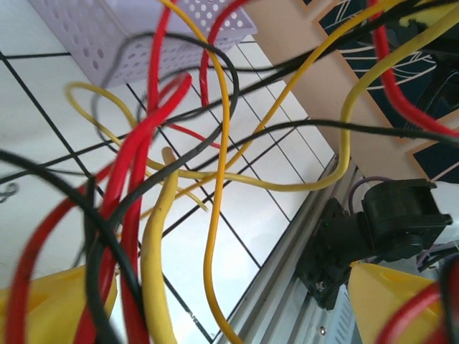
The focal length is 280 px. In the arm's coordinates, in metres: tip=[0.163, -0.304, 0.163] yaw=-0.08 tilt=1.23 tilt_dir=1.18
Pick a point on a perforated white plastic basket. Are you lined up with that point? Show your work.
Perforated white plastic basket: at (91, 28)
Spot straight below the gripper: (82, 331)
Error right in the image ≈ -0.078 m (as if seen from straight overhead; perspective puts the point's pixel right of the landing spot)
Error up in the image ≈ 0.221 m
Image right, in the arm's axes = (cos(yaw), sin(yaw)) = (cos(-0.08), sin(-0.08)) = (0.997, -0.080)
Image up, in the arm's axes = (-sin(yaw), cos(yaw)) = (0.080, 0.997)
Move = error right × image right + error up × image up = -0.078 × (0.997, -0.080) + 0.221 × (0.080, 0.997) = (-0.060, 0.227) m
Target = tip + move = (0.163, -0.304) + (-0.060, 0.227) = (0.103, -0.077) m
Length of the move = √((-0.060)² + 0.227²) = 0.235 m
Lined up (within 0.02 m)? 0.235 ≥ 0.02, so no
